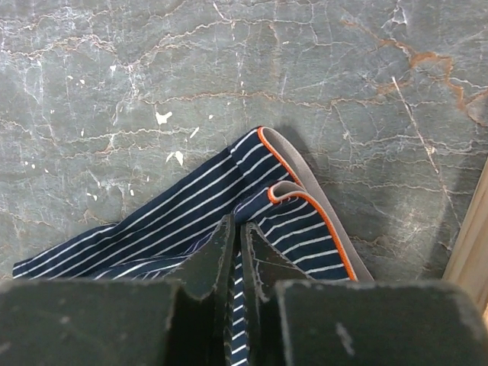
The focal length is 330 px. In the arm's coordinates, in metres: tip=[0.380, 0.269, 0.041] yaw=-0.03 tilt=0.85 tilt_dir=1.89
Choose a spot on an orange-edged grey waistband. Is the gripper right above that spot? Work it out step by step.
Orange-edged grey waistband: at (305, 200)
Spot straight below the gripper: (258, 210)
Gap right in the picture ≈ 0.028 m
Gap up in the picture ≈ 0.009 m
Picture right, in the arm's axes = (cos(yaw), sin(yaw)) = (cos(-0.03), sin(-0.03)) = (1.000, -0.030)
Picture up, in the arm's axes = (-sin(yaw), cos(yaw)) = (0.030, 1.000)
Move = gap right × picture right + gap up × picture up = 0.028 × (1.000, -0.030) + 0.009 × (0.030, 1.000) = (0.028, 0.008) m
Target = tip + move = (0.380, 0.269) + (0.028, 0.008) = (0.408, 0.277) m
Length of the move = √(0.028² + 0.008²) = 0.029 m
Lined up (within 0.02 m)? 0.029 ≥ 0.02, so no
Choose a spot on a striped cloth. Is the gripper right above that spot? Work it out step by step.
Striped cloth: at (179, 213)
Spot straight below the gripper: (258, 210)
Gap right in the picture ≈ -0.046 m
Gap up in the picture ≈ -0.004 m
Picture right, in the arm's axes = (cos(yaw), sin(yaw)) = (cos(-0.03), sin(-0.03)) = (1.000, -0.030)
Picture up, in the arm's axes = (-sin(yaw), cos(yaw)) = (0.030, 1.000)
Move = gap right × picture right + gap up × picture up = -0.046 × (1.000, -0.030) + (-0.004) × (0.030, 1.000) = (-0.046, -0.003) m
Target = tip + move = (0.380, 0.269) + (-0.046, -0.003) = (0.334, 0.266) m
Length of the move = √((-0.046)² + (-0.003)²) = 0.046 m
Lined up (within 0.02 m)? 0.046 ≥ 0.02, so no
